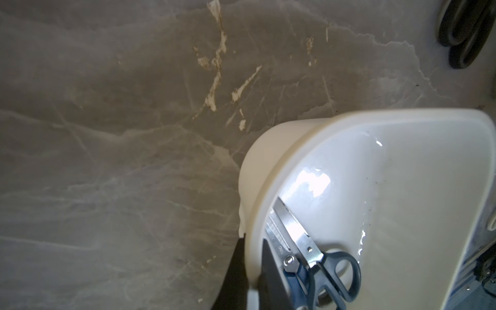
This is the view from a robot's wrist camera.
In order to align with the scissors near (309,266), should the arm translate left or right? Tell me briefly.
Going by the photo, right.
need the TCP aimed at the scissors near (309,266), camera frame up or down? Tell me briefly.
Nudge it down.
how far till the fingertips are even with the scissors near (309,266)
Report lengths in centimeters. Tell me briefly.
That'd be 3.1 cm.
